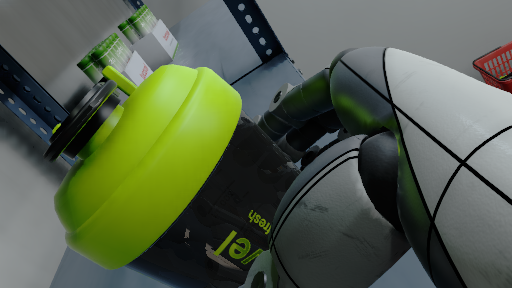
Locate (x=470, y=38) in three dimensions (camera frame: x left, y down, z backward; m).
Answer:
(-1.224, -0.602, -2.134)

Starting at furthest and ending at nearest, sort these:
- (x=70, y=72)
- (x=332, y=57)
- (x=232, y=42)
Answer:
(x=332, y=57), (x=70, y=72), (x=232, y=42)

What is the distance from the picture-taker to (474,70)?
2.232 m

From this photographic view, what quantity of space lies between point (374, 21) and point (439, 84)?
6.948 ft

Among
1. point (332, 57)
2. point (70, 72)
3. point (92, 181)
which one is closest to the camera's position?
point (92, 181)

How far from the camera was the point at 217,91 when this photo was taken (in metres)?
0.143

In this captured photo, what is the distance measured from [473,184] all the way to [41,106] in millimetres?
688

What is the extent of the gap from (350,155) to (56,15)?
119.3 centimetres

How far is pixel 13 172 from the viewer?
0.600 meters

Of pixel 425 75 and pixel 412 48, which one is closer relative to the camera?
pixel 425 75

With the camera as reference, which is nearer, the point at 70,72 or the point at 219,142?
the point at 219,142

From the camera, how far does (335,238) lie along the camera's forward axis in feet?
0.283

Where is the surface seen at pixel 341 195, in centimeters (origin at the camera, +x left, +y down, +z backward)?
(-1.9, 1.2, -8.5)

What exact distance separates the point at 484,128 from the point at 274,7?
6.455ft

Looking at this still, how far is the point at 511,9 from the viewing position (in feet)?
6.846

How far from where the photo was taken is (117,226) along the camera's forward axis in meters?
0.123

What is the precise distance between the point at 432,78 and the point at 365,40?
211.7 cm

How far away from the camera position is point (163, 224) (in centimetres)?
12.5

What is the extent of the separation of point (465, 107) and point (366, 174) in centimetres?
2.4

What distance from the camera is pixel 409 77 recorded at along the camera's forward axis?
3.65 inches

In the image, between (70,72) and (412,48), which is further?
(412,48)

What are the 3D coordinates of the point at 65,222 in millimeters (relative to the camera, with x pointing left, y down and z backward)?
(70, 29, -137)

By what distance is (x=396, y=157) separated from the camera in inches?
3.21
